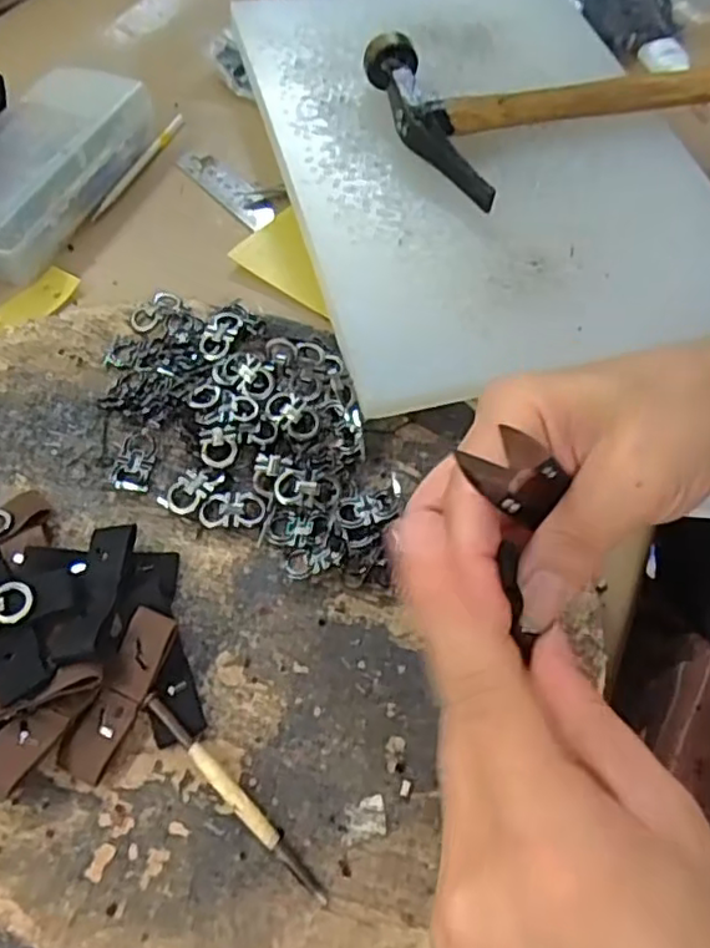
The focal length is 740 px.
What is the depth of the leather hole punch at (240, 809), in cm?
27.0
